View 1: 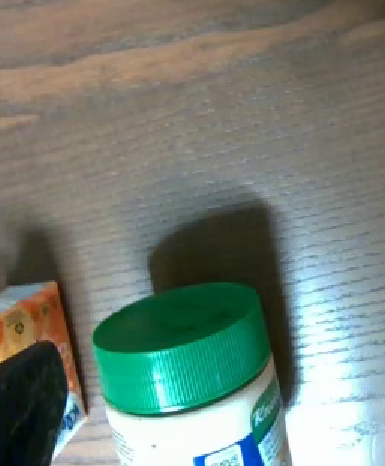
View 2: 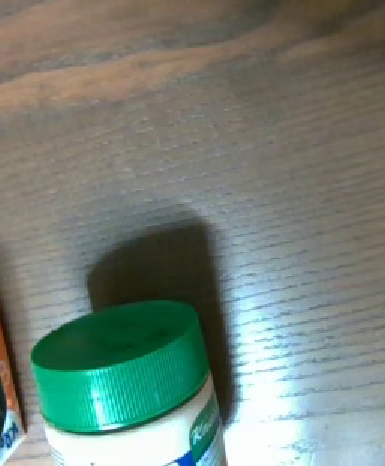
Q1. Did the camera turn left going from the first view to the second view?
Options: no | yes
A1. no

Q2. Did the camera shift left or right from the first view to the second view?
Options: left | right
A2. right

